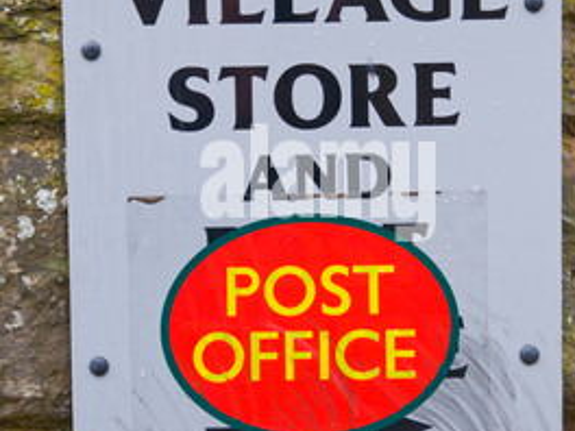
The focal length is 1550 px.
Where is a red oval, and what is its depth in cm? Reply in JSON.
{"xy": [310, 329], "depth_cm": 125.7}
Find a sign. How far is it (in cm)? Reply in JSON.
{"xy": [314, 196], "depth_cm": 125.3}
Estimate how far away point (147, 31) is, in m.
1.243
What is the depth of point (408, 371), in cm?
126.1
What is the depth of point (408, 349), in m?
1.260
